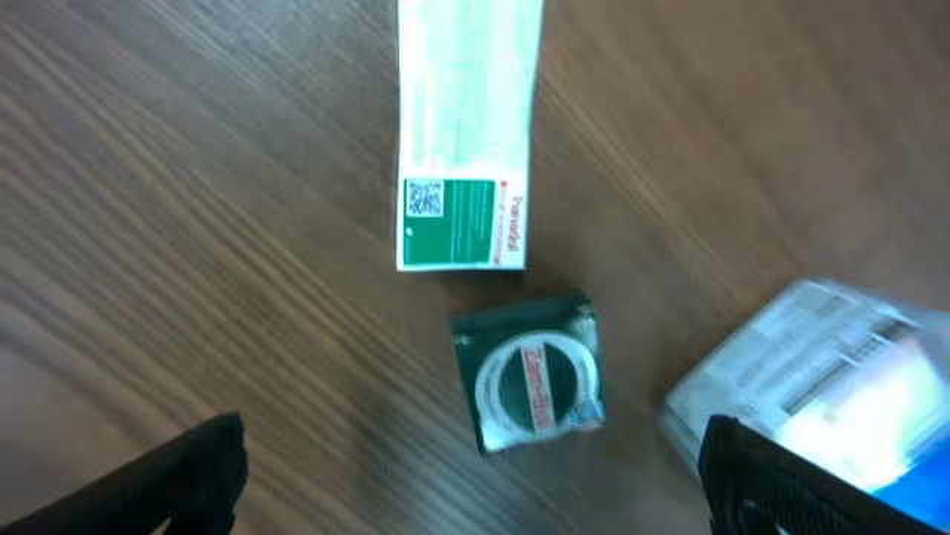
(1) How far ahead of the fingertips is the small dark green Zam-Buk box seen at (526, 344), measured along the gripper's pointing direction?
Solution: 4 in
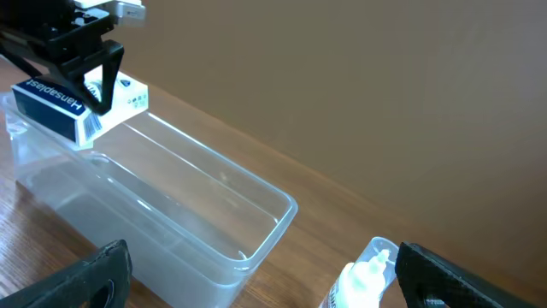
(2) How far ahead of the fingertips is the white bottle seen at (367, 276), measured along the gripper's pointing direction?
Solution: 3 in
